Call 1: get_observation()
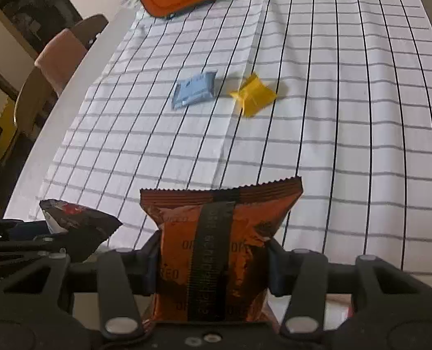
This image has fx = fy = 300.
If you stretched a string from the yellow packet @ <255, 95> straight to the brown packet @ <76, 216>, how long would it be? The yellow packet @ <255, 95> and the brown packet @ <76, 216> are 308 millimetres apart.
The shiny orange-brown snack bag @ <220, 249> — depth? The depth at the shiny orange-brown snack bag @ <220, 249> is 109 millimetres.
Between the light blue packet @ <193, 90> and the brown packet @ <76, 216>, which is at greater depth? Of the two, the light blue packet @ <193, 90> and the brown packet @ <76, 216>, the farther is the light blue packet.
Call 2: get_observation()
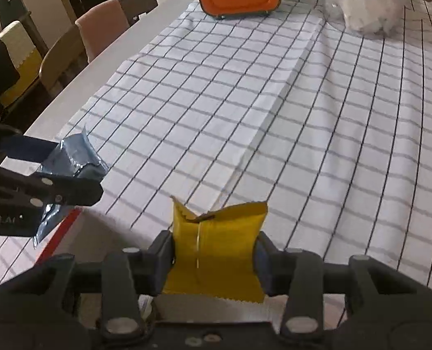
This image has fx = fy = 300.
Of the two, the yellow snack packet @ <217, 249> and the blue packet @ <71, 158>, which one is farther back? Of the yellow snack packet @ <217, 249> and the blue packet @ <71, 158>, the one with the larger depth is the blue packet.
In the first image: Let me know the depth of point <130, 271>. Judging by eye, point <130, 271> is 96 millimetres from the camera.
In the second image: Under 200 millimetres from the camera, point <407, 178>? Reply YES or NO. NO
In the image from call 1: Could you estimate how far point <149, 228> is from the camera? Point <149, 228> appears at a camera distance of 401 millimetres.
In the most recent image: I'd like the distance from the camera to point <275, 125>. The picture puts point <275, 125> at a depth of 453 millimetres.
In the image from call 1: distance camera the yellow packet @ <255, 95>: Looking through the camera, the yellow packet @ <255, 95> is about 427 millimetres away.
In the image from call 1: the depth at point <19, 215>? The distance from the camera to point <19, 215> is 502 millimetres.
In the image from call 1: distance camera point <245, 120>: Point <245, 120> appears at a camera distance of 434 millimetres.
